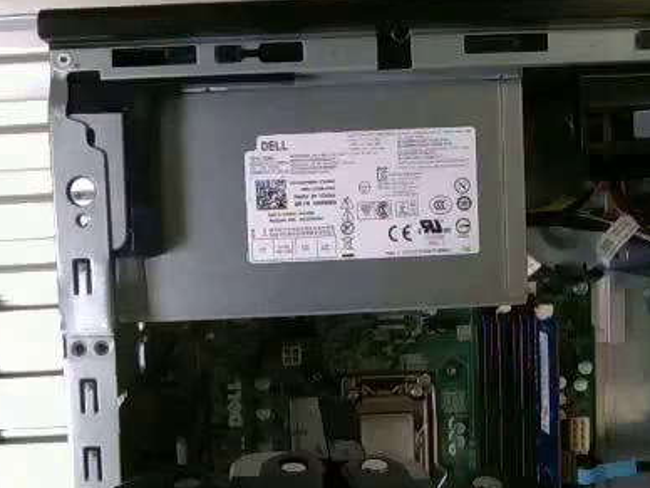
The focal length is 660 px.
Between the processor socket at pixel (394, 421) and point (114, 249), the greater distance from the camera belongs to the processor socket at pixel (394, 421).
